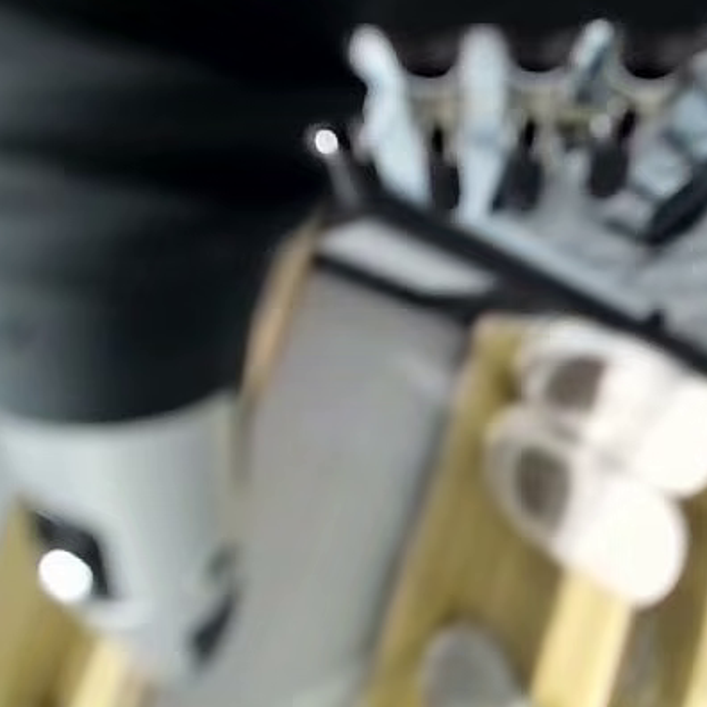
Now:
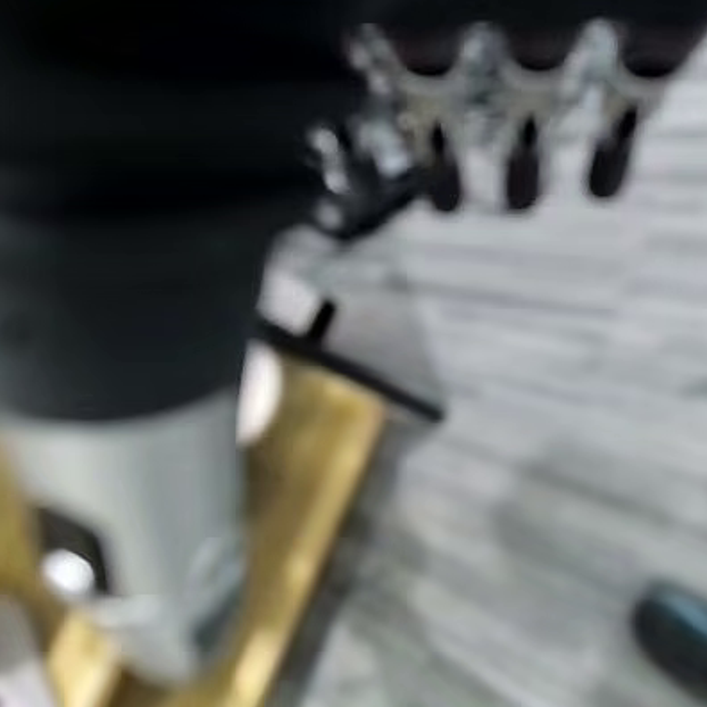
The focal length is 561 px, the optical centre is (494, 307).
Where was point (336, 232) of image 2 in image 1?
[645, 236]
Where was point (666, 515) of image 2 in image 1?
out of view
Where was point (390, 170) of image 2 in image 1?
[704, 154]
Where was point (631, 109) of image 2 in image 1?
on the gripper
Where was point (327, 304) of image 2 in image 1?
[656, 314]
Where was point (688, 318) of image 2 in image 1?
out of view
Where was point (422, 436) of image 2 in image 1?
out of view
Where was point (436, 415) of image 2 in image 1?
out of view
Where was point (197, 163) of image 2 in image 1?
on the gripper
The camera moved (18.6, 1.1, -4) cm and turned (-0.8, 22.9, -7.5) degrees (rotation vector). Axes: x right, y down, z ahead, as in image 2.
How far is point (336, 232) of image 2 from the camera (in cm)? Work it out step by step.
Same point in image 1: (645, 236)
Lens distortion: small
Without the rotation = (645, 236) rotated by (0.8, -22.9, 7.5) degrees = (426, 235)
Parallax in x = 426 − 336 = 90 px
Pixels from centre = 426 − 494 = -68 px
Depth = (focal length × move right − pixels from centre × move ahead) ÷ parallax = (561 × 18.6 − (-68) × (-4)) ÷ 90 = (10434.6 − 272) ÷ 90 = 10162.6 ÷ 90 = 112.9 cm
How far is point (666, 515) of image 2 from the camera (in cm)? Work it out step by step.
Same point in image 1: out of view, so can't triangulate
Depth ≈ 63.4 cm
